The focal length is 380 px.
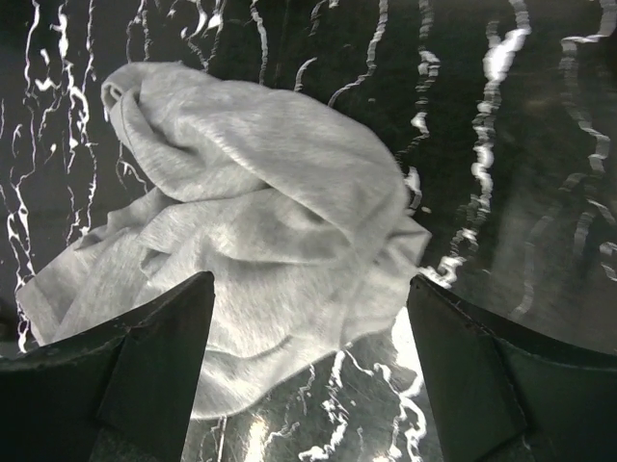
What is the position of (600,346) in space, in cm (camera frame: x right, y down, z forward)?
(16.1, 6.2, 20.8)

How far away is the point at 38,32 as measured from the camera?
0.282 metres

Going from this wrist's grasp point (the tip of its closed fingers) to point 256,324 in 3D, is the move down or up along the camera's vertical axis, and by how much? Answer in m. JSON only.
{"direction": "down", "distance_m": 0.028}

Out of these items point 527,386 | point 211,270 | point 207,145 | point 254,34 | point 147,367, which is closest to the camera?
point 527,386

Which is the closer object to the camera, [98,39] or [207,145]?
[207,145]

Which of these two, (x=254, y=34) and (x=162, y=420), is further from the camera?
(x=254, y=34)

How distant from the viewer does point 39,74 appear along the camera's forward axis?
0.945 ft

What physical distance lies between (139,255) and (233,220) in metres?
0.097

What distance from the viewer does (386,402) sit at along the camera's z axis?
0.250 m

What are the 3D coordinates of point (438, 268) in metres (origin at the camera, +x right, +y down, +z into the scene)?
(0.076, 0.020, 0.227)

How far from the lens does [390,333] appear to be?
24.2 cm

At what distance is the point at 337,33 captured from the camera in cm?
22.2

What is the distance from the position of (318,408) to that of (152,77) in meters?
0.243

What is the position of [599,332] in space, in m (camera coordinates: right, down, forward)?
(0.159, 0.054, 0.207)

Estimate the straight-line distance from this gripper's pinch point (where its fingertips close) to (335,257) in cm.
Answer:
4.5

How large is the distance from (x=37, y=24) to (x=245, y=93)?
0.201 metres

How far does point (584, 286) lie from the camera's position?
0.206 metres

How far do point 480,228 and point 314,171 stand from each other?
0.103 m

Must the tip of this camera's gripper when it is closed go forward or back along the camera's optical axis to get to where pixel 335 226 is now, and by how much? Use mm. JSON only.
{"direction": "forward", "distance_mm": 39}

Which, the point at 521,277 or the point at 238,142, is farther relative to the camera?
the point at 521,277

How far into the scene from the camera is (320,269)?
19.7cm

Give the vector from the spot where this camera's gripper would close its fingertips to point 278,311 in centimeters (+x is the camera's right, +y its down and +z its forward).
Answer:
(-1.6, 2.1, 5.0)

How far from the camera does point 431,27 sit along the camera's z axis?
207 mm

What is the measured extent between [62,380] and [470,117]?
8.49 inches

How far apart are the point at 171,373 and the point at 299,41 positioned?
202 mm

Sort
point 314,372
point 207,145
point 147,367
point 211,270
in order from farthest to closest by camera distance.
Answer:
point 314,372
point 207,145
point 211,270
point 147,367

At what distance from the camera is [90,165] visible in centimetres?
28.8
